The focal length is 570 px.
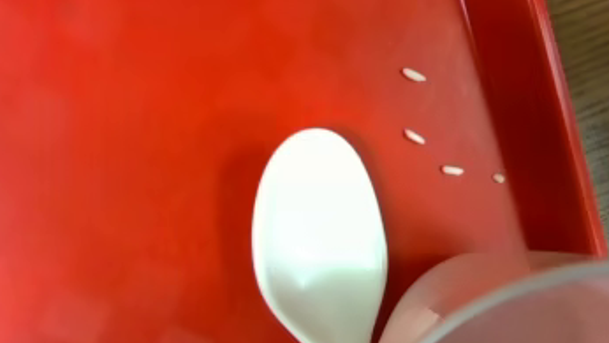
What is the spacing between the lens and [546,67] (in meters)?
0.146

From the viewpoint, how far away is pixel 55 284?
0.130m

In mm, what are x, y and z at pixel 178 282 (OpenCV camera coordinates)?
(-29, 26, 137)

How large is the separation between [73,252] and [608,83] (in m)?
0.158

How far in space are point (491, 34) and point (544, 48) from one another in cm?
1.5

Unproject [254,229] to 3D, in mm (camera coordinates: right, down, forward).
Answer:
(-11, 13, 133)

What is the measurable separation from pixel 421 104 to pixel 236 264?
63 millimetres

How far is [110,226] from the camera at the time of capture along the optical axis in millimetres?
133

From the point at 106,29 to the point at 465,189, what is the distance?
9.8 centimetres

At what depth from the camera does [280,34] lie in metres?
0.142

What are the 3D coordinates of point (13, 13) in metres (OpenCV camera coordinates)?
(-0.061, -0.033, 0.128)

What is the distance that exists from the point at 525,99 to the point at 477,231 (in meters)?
0.039

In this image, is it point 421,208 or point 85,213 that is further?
point 421,208

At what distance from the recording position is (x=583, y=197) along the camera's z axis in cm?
14.9

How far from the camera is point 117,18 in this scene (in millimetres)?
133

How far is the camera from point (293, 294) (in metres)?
0.134

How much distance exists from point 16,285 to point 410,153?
0.098m

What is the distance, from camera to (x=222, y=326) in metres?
0.139

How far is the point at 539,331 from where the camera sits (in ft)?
0.456

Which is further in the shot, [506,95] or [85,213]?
[506,95]
